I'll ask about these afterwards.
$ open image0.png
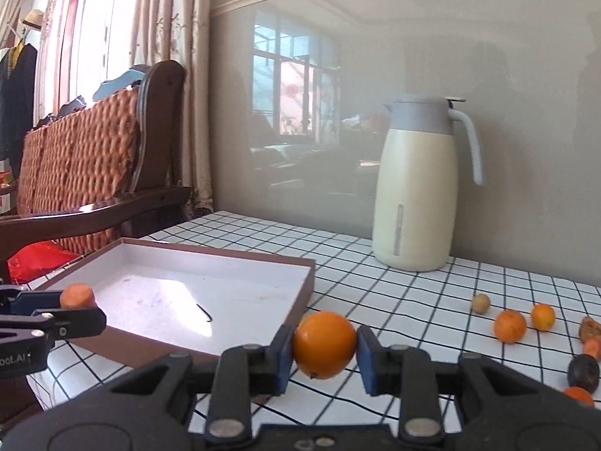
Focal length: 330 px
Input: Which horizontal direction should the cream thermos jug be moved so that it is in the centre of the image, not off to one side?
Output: left
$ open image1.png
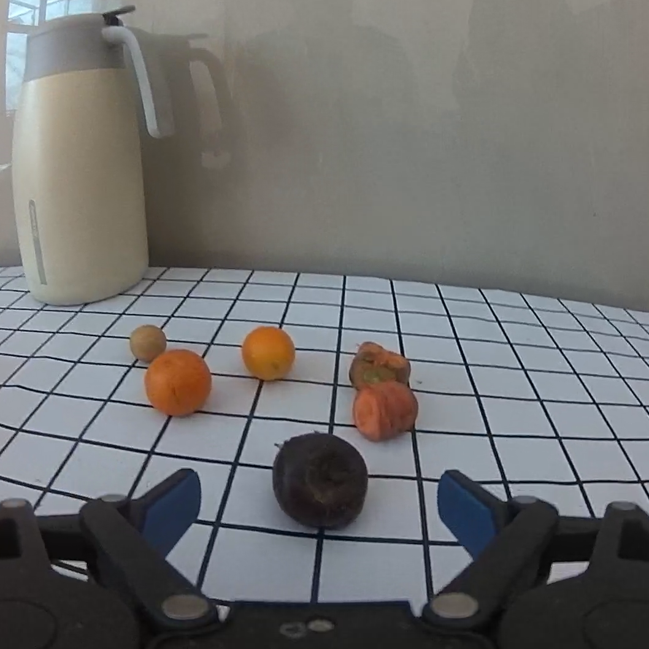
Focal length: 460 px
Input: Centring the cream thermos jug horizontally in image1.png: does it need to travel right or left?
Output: right
